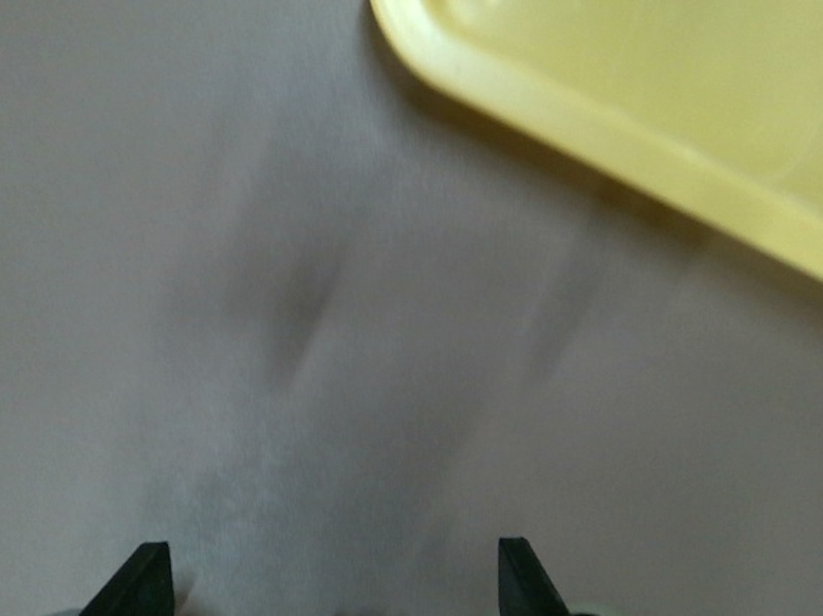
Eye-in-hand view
Only counting the approach direction, the yellow tray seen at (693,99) is forward of the fingertip plane by 32 mm.
To aim directly at the yellow tray, the end effector must shift, in its own camera frame, up.
The sideways correction needed to align the end effector with the yellow tray is 116 mm to the right.
